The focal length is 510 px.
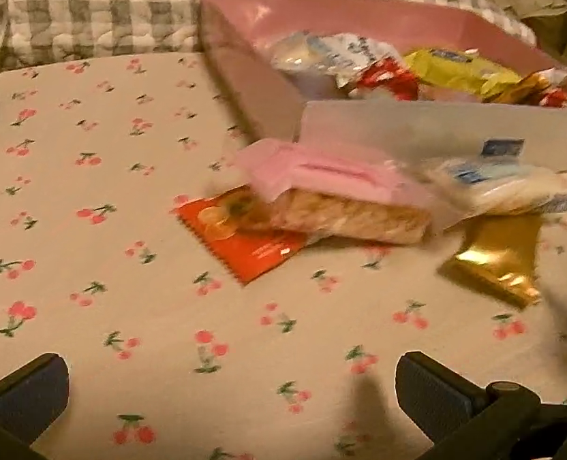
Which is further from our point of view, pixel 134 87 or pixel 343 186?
pixel 134 87

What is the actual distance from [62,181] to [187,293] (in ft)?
0.32

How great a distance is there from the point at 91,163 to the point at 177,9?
16.5 cm

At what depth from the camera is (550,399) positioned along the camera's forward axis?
171mm

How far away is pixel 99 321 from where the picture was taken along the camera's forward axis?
0.18 meters

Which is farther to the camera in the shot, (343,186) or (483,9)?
(483,9)

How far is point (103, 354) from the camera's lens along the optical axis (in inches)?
6.68

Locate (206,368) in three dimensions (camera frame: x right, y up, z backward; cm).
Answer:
(-2.6, -4.9, -17.2)

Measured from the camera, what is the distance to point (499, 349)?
0.19m

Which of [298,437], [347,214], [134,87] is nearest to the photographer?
[298,437]

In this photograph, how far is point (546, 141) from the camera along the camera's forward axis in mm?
272

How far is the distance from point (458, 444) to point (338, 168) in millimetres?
132

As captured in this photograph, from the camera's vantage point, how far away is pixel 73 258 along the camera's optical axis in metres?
0.20

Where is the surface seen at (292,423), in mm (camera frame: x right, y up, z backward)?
(4, -64, -159)

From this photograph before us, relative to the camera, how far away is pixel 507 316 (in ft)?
0.66

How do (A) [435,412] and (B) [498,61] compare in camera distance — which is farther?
(B) [498,61]

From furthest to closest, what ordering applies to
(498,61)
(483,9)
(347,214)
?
(483,9)
(498,61)
(347,214)

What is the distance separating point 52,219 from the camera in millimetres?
217

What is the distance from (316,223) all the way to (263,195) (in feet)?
0.09

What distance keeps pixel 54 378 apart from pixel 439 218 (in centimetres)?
15.9

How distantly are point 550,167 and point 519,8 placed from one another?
1107mm

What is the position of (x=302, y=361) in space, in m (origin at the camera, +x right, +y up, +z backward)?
(0.007, -0.047, -0.178)

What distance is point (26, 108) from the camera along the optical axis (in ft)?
0.94
